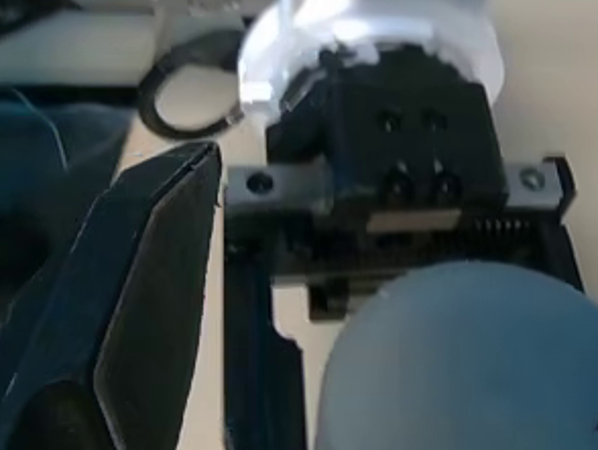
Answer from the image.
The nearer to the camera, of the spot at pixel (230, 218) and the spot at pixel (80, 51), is the spot at pixel (230, 218).
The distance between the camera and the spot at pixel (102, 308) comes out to 8.9 cm.
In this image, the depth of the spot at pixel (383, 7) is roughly 17.3 cm.
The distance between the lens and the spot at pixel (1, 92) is 162.7 cm.
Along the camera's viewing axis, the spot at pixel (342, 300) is 19.0 cm out.
